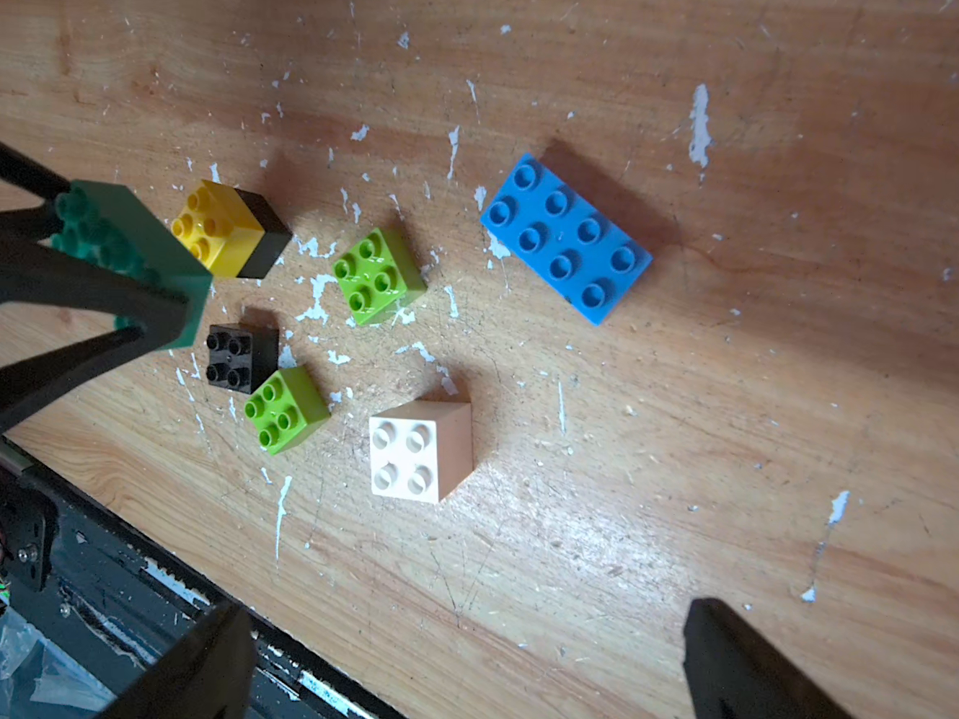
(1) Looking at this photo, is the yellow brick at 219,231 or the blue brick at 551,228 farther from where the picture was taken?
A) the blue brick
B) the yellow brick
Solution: B) the yellow brick
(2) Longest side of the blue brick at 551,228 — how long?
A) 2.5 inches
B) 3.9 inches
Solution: A) 2.5 inches
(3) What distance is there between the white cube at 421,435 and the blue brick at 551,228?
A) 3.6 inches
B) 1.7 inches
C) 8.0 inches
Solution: A) 3.6 inches
